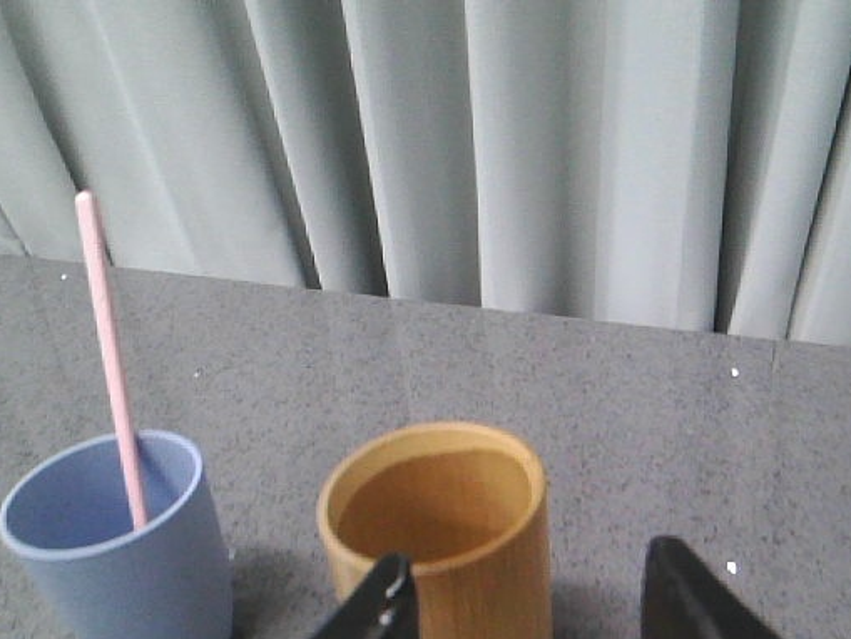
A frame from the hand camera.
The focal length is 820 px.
If the gripper must move away from the cup, should it shift left or right in this view? Answer: right
To close the horizontal gap between the cup and the gripper by moving only the gripper, should it be shifted right or left? Answer: left
